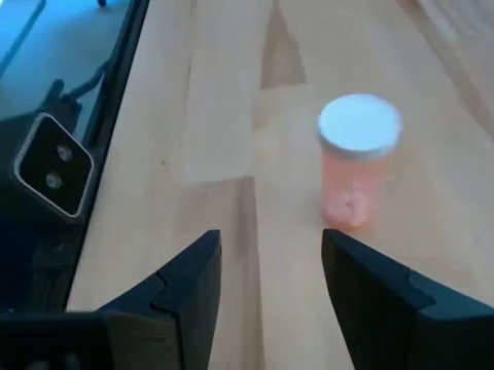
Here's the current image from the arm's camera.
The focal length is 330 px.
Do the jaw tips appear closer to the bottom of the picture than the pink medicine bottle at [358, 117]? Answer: Yes
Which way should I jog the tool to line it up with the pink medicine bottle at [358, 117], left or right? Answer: Right
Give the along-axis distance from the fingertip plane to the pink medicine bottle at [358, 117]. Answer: 1.8 cm
